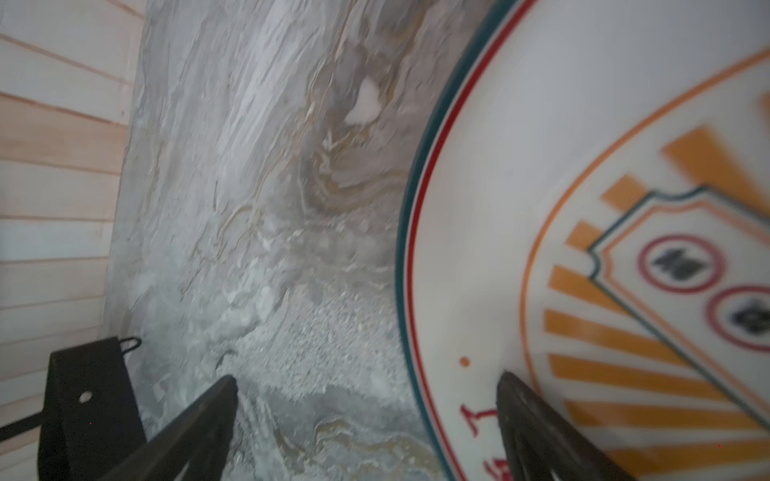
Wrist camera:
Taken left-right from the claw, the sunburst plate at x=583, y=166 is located 7 cm right.
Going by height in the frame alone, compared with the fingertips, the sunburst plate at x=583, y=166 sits higher.
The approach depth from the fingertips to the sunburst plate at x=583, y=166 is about 2 cm.
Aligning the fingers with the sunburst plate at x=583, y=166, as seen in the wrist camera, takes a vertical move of 7 cm up.
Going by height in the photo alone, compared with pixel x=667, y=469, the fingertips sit higher.
